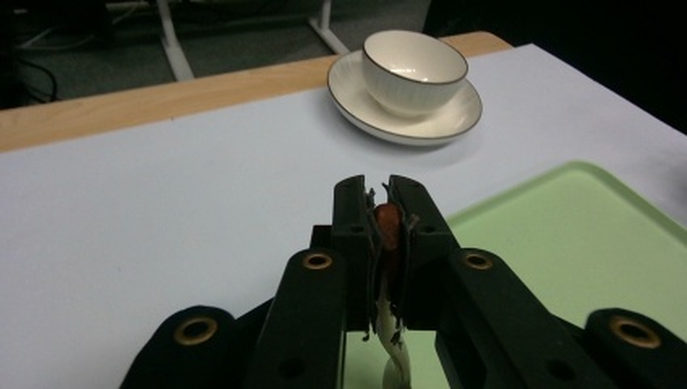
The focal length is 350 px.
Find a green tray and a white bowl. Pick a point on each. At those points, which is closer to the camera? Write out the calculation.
Green tray: pixel (592, 247), depth ≈ 32.4 cm
White bowl: pixel (413, 67), depth ≈ 42.1 cm
Comparison: 32.4 < 42.1
Closer to the camera: green tray
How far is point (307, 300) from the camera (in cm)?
6.2
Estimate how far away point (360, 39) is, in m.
1.843
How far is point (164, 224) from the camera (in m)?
0.283
